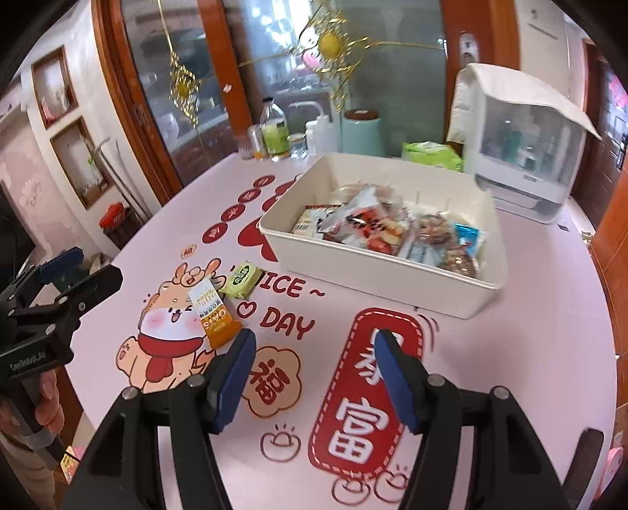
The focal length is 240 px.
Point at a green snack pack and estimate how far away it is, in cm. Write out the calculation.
Pixel: (247, 275)
Edge pixels: (230, 296), (254, 265)
Span in the image = √((254 - 230)² + (296 - 265)²) = 39 px
True span ≈ 5.9 cm
Depth = focal length · true span / span in the image = 240 · 5.9 / 39 = 36.3 cm
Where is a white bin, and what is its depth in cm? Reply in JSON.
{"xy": [422, 285], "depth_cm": 24.8}
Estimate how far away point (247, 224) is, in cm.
45.4
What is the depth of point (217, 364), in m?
0.085
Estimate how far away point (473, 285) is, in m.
0.206
